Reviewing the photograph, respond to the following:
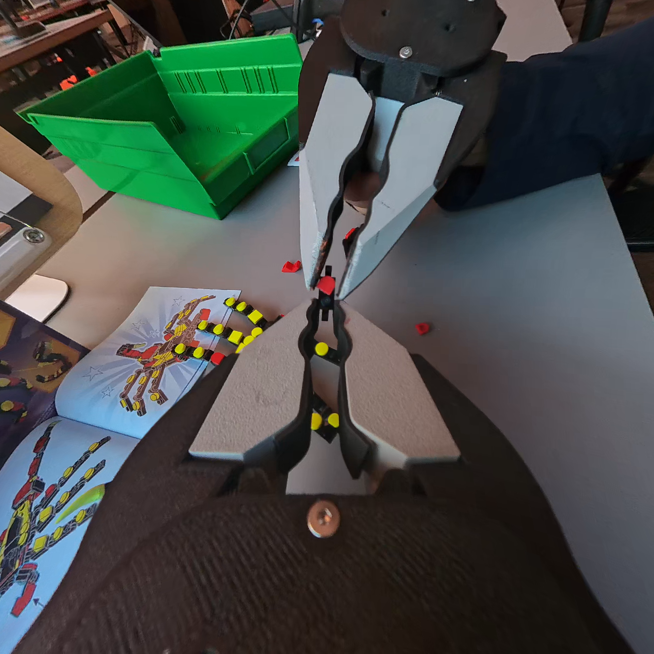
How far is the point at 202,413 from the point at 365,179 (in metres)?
0.162

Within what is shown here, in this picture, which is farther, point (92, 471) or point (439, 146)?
point (92, 471)

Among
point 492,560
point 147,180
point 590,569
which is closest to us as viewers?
point 492,560

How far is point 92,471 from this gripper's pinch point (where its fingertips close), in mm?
177

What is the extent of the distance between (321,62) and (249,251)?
0.171 meters

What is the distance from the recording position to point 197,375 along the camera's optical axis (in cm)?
20.3

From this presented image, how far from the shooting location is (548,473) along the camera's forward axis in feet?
0.452

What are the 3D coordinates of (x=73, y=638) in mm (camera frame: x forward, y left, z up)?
(38, 35, -43)

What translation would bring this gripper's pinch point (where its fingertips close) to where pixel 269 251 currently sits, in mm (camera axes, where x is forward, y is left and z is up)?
(118, 56, 59)

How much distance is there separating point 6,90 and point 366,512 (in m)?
2.146

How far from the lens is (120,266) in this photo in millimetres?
300

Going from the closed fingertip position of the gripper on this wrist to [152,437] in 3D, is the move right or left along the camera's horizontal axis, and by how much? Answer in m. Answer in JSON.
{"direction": "left", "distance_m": 0.043}

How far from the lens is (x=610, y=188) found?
413 millimetres

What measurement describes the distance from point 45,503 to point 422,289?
0.279m

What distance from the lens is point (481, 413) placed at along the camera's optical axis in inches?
2.91

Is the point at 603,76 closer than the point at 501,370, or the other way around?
the point at 501,370

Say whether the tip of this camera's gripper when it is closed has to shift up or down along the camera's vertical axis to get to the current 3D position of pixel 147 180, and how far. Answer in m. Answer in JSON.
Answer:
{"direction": "up", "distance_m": 0.154}

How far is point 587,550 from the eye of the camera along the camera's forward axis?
4.75 inches

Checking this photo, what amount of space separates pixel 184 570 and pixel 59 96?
0.558 m

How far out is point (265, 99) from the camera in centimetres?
37.3

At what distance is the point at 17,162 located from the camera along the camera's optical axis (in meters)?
0.233

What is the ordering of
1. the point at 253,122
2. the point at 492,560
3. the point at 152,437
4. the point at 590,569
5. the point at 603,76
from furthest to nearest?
the point at 253,122
the point at 603,76
the point at 590,569
the point at 152,437
the point at 492,560

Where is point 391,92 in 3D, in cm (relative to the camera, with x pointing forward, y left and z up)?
(14.0, -3.3, 11.9)

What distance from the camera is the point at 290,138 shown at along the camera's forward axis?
0.335m

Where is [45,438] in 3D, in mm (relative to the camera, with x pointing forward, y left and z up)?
(186, 191, -76)

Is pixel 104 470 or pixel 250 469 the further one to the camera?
pixel 104 470

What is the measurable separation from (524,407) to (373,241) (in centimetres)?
12.9
